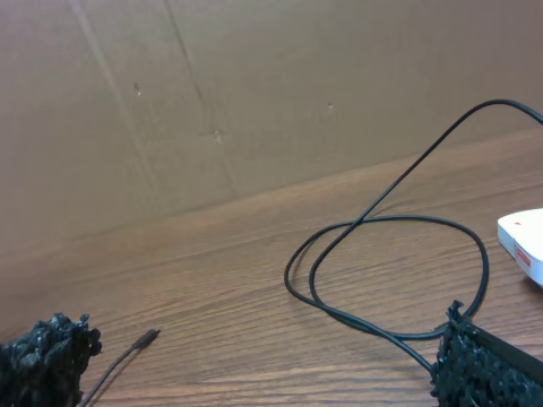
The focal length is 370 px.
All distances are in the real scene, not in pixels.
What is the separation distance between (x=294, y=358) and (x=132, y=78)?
0.498 m

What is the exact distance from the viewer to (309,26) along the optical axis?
53.3cm

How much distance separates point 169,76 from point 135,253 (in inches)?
11.47

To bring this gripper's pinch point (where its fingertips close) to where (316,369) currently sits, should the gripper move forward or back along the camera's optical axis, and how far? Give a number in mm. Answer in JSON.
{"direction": "forward", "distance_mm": 207}

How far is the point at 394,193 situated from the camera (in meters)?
0.514

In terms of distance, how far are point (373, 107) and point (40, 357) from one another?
0.571 m

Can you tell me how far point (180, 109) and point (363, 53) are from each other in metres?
0.301

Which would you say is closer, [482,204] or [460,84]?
[482,204]

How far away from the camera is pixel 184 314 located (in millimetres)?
414

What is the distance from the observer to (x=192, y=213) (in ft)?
2.193

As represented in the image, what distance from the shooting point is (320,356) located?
0.311 m

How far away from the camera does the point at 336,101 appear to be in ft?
1.888

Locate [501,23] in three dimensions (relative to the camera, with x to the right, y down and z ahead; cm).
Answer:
(32.0, -25.1, 50.9)

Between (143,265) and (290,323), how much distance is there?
0.944 ft

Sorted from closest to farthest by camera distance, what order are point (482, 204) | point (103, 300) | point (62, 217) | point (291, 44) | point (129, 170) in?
point (482, 204) < point (103, 300) < point (291, 44) < point (129, 170) < point (62, 217)

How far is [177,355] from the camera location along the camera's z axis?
362 millimetres

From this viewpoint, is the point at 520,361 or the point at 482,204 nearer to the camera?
the point at 520,361

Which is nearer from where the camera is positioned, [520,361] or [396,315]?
[520,361]

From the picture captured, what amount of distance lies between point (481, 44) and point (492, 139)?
0.141 meters

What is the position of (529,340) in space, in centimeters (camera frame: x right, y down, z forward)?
(18.8, 10.0, 26.8)

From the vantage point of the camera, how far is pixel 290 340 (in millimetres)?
335

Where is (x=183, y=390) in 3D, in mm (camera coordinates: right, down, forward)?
(-77, 165, 322)

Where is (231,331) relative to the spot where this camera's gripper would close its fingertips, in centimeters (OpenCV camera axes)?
(-3.9, 9.5, 27.3)

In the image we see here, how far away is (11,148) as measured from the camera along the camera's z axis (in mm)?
665

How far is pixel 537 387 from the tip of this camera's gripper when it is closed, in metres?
0.057

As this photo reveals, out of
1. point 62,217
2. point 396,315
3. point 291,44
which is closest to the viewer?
point 396,315

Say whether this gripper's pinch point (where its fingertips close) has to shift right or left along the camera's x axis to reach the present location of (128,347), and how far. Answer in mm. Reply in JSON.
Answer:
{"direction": "left", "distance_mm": 153}
